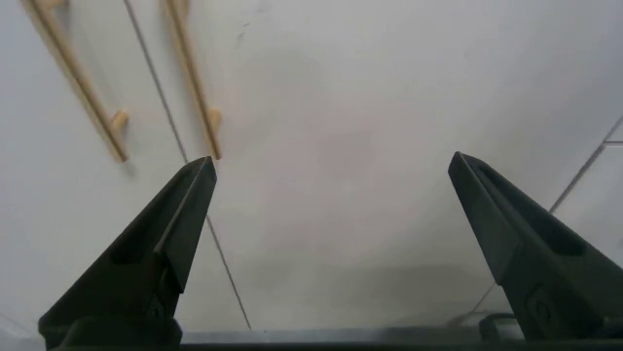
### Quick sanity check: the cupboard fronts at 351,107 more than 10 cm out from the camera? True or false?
true

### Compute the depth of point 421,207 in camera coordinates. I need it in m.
The camera is 0.348 m from point 421,207.

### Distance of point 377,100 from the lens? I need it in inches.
Around 9.8 in.

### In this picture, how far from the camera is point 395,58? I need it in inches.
Close to 8.8 in.

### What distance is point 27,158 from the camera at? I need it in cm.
Approximately 28.2 cm.

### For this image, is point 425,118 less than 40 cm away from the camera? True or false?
true

